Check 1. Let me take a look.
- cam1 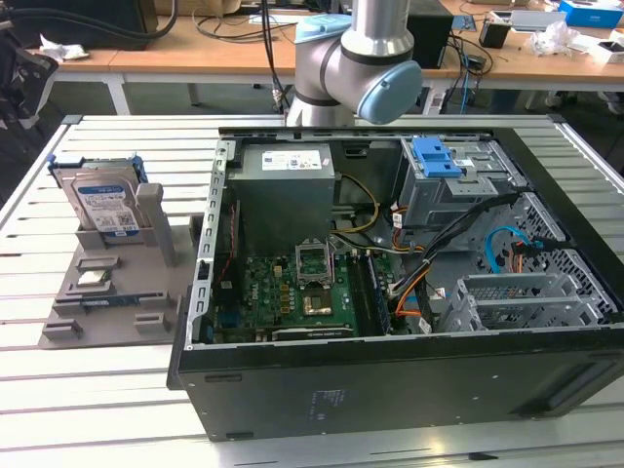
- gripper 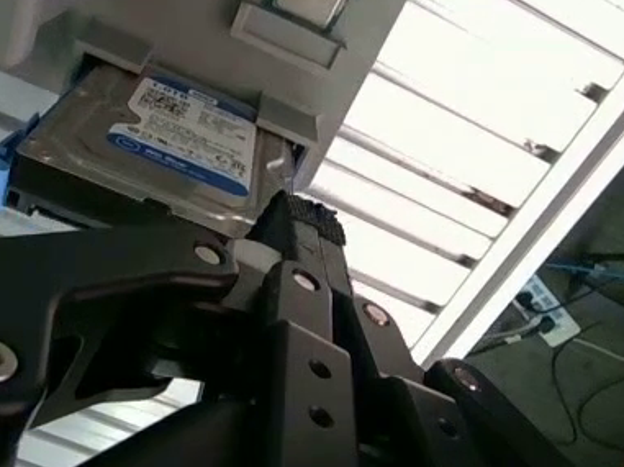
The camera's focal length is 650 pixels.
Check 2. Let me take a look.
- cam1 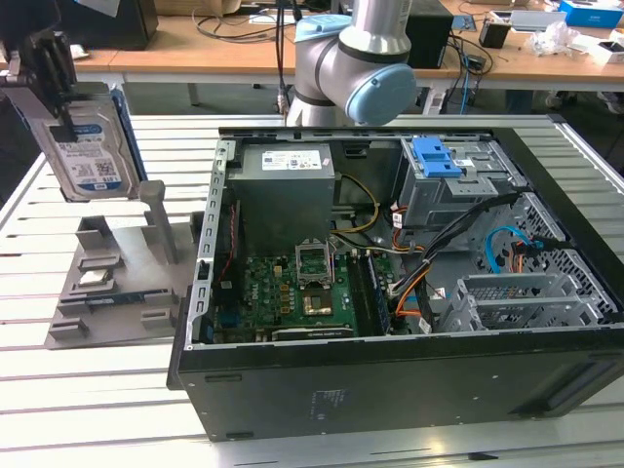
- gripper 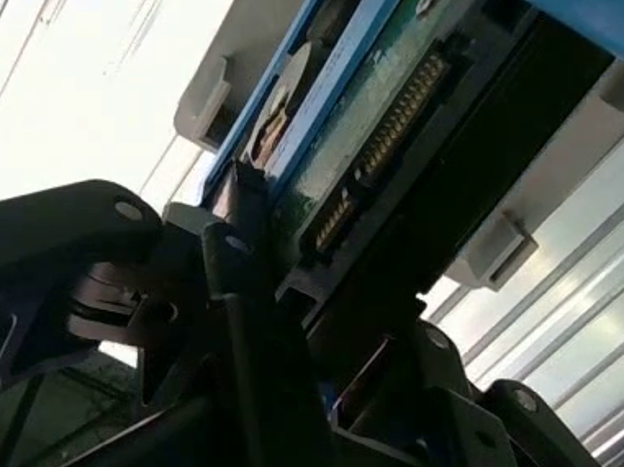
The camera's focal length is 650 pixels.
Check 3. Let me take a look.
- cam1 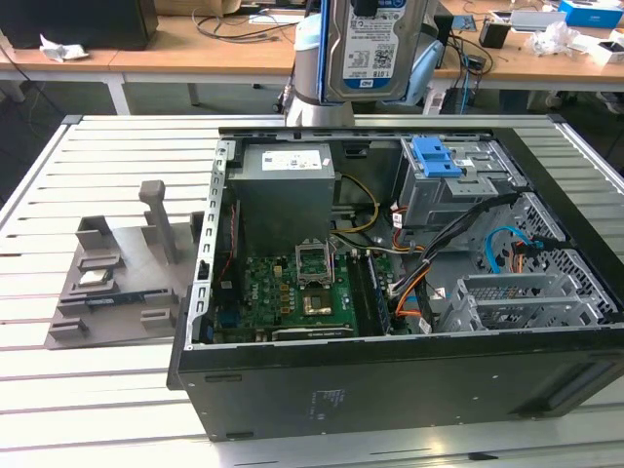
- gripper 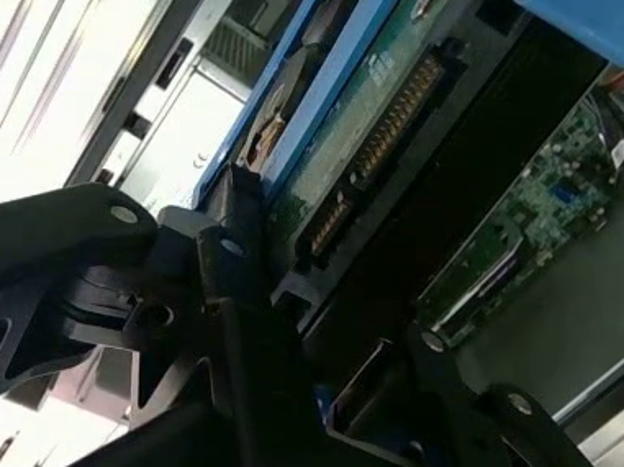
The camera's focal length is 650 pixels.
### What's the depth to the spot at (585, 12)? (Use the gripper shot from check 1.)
Roughly 0.349 m.

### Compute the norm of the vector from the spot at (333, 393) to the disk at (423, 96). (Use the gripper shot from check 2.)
Roughly 0.058 m.

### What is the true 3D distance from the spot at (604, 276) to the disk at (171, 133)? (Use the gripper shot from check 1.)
Roughly 1.290 m.

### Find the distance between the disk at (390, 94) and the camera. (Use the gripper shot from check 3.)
Roughly 0.120 m.

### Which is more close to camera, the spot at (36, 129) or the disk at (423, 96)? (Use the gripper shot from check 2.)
The disk at (423, 96).

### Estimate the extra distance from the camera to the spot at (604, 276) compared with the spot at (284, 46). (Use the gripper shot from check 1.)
Roughly 1.040 m.

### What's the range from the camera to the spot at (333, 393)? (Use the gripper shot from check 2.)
Roughly 0.127 m.

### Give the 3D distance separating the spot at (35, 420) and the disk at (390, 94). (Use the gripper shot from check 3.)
Roughly 0.615 m.

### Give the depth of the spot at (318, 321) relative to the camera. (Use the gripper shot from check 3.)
Roughly 0.128 m.

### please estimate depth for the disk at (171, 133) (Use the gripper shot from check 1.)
Roughly 0.273 m.

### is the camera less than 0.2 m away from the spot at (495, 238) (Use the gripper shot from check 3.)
No.

